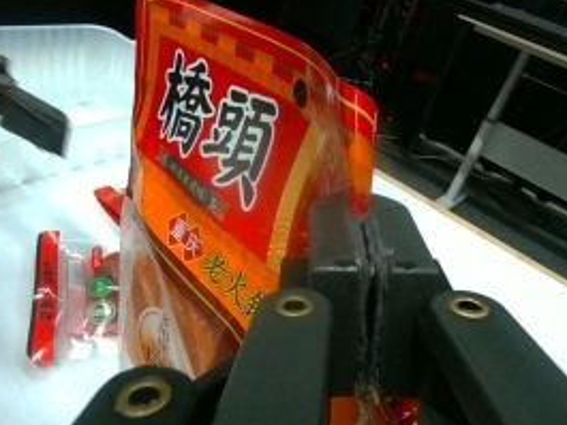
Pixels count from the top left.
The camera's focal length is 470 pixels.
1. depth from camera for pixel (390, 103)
approximately 226.0 centimetres
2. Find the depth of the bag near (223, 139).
approximately 13.3 centimetres
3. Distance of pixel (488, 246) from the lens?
approximately 53.5 centimetres
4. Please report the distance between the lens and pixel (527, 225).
approximately 192.7 centimetres
